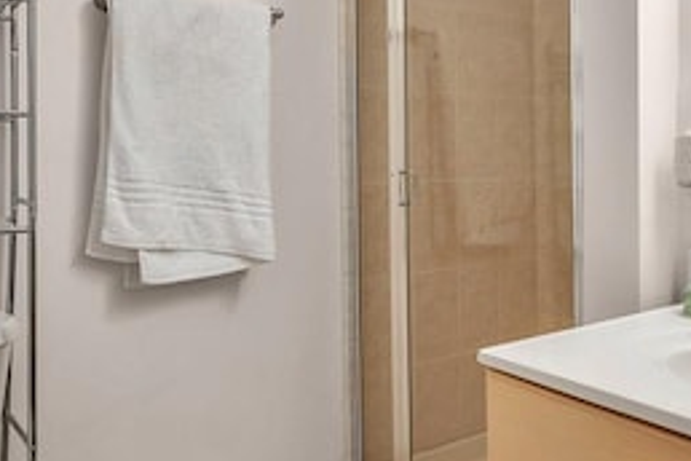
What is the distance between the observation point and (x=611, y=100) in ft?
4.28

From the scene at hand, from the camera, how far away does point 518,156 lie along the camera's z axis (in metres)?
1.71

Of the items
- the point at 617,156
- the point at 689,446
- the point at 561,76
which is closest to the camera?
the point at 689,446

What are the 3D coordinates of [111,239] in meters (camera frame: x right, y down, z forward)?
(-0.52, 0.01, 1.60)

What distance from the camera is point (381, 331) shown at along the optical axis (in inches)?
80.2

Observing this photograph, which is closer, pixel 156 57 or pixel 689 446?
pixel 689 446

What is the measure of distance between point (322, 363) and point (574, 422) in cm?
121

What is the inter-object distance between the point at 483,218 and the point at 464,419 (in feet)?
1.74

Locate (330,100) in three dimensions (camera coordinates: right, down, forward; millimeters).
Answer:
(-40, -374, 1989)

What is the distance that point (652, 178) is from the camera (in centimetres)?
128

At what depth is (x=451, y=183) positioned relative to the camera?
1.87 metres

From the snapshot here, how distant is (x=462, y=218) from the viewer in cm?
188

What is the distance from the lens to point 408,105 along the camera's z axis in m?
1.90

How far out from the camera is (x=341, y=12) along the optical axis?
6.51 ft

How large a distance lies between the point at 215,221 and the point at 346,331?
57 centimetres

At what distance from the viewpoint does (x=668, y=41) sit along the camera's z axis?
1.29 metres

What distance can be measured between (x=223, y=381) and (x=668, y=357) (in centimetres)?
117

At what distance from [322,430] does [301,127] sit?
86 cm

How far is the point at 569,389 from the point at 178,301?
1132mm

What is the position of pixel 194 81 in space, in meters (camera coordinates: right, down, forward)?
(-0.36, -0.36, 1.67)

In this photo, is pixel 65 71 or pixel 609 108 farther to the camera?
pixel 65 71

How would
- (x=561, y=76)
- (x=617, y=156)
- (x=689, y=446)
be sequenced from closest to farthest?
(x=689, y=446)
(x=617, y=156)
(x=561, y=76)
